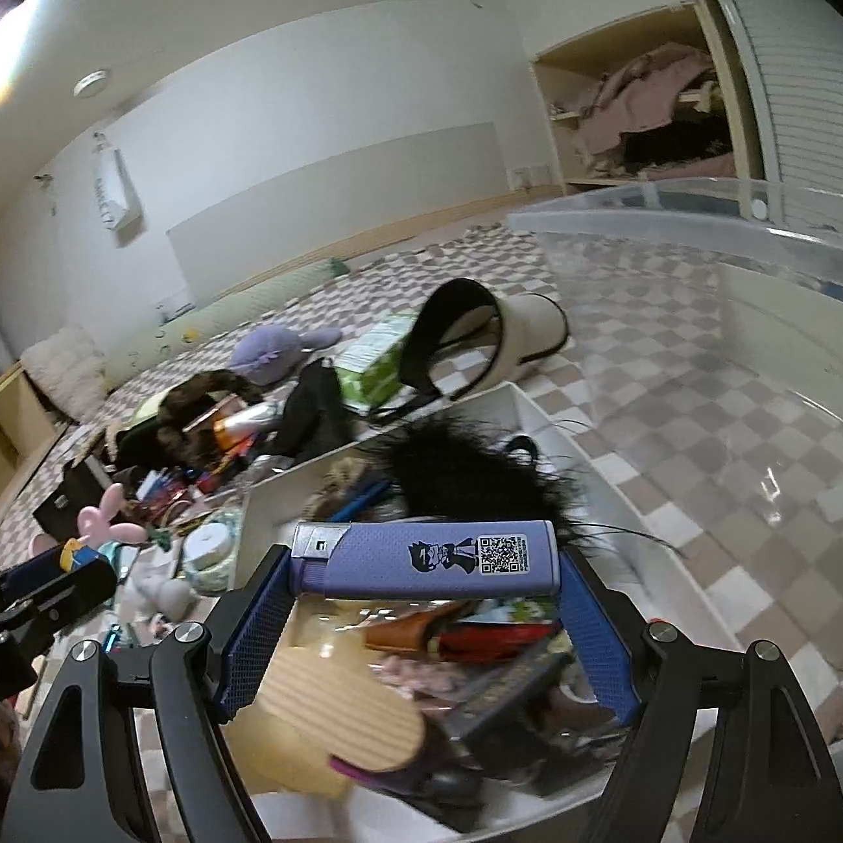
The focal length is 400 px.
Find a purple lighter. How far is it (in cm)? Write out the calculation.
Pixel: (416, 560)
Endpoints: (424, 521), (425, 598)
Size in pixels = √((425 − 424)² + (598 − 521)²) = 77 px
True size ≈ 2.2 cm
Depth = focal length × true size ÷ size in pixels = 400 × 2.2 ÷ 77 = 11.4 cm
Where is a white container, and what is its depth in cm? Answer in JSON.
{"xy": [636, 566], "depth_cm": 22.0}
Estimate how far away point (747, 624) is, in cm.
16.2
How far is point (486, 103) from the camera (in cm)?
98.2
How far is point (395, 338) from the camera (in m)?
0.511
